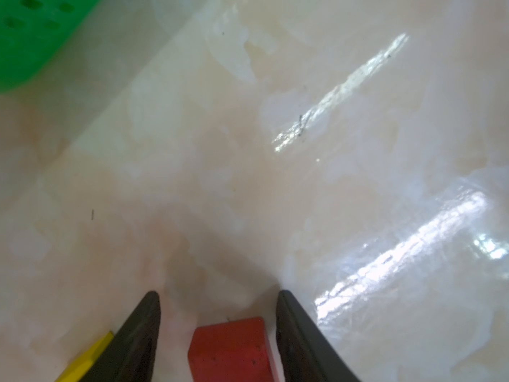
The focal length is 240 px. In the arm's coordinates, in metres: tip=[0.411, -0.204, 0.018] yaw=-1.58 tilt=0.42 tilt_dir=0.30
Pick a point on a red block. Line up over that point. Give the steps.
Red block: at (228, 349)
Where the gripper would land: (222, 293)
Offset right in the picture: about 0.004 m
Offset up in the picture: about -0.012 m
Picture right, in the arm's axes = (cos(yaw), sin(yaw)) = (cos(-1.58), sin(-1.58)) = (-0.009, -1.000)
Picture up, in the arm's axes = (-sin(yaw), cos(yaw)) = (1.000, -0.009)
Move = offset right * picture right + offset up * picture up = 0.004 * (-0.009, -1.000) + (-0.012) * (1.000, -0.009) = (-0.012, -0.004) m
Target = tip + move = (0.411, -0.204) + (-0.012, -0.004) = (0.399, -0.208) m
Length of the move = sqrt((-0.012)^2 + (-0.004)^2) = 0.013 m
Lined up before moving (within 0.02 m)? 0.013 < 0.02, so yes
